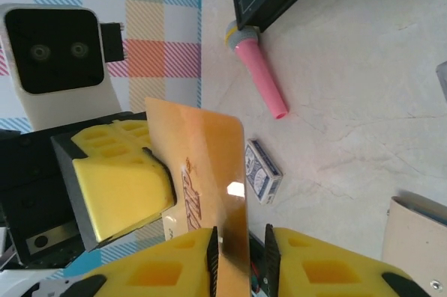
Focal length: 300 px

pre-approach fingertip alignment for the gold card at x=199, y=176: 0.014 m to the left / 0.017 m up
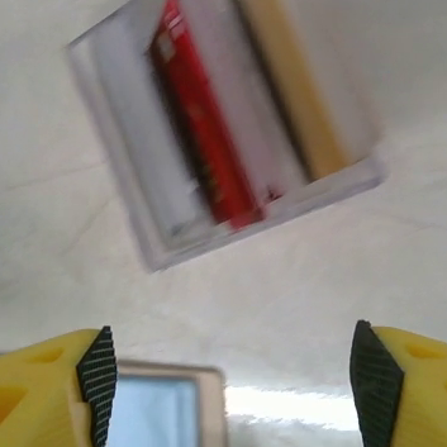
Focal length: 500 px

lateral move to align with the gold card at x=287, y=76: 0.020 m to the right
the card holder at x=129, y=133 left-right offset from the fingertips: 0.050 m to the left
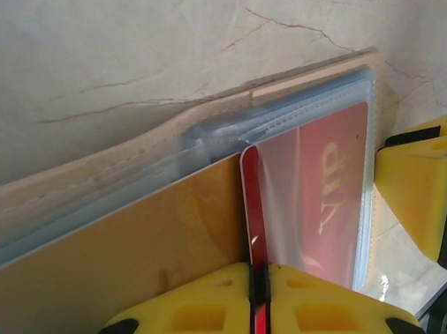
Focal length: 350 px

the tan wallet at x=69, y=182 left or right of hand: Left
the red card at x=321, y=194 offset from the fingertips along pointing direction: 0.025 m
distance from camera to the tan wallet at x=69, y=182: 0.067 m
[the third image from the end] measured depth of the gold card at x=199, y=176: 0.097 m
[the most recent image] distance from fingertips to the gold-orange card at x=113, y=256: 0.040 m
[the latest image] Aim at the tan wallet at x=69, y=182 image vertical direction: Up
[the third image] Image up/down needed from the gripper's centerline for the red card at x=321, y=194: Up
